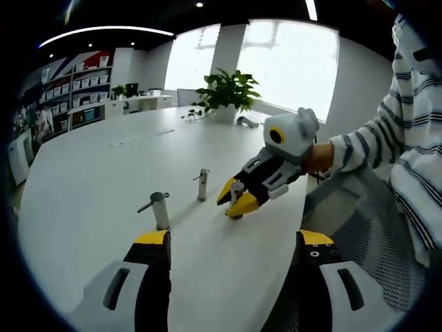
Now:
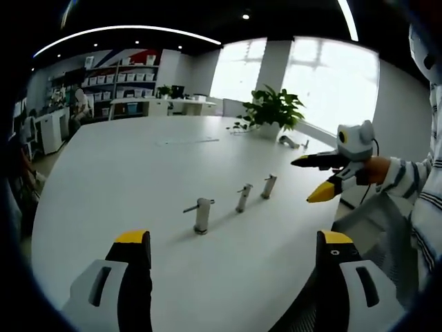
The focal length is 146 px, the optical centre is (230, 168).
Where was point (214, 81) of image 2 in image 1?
[168, 73]
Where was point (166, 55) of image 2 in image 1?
[119, 54]
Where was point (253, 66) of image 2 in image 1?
[206, 52]
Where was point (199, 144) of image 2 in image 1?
[155, 138]
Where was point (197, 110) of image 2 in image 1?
[152, 105]
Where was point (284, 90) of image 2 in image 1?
[237, 71]
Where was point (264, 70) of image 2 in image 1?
[217, 55]
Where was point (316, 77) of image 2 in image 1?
[272, 57]
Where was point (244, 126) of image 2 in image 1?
[199, 113]
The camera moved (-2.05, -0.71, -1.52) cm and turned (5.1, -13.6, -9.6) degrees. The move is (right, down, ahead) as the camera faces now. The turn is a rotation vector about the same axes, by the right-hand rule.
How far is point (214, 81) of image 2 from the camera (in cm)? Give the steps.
Same point in image 1: (168, 73)
Lens distortion: too large to triangulate
Depth ≈ 390.2 cm
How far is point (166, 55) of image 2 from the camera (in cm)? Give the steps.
Same point in image 1: (119, 54)
Lens distortion: too large to triangulate
Depth ≈ 375.4 cm
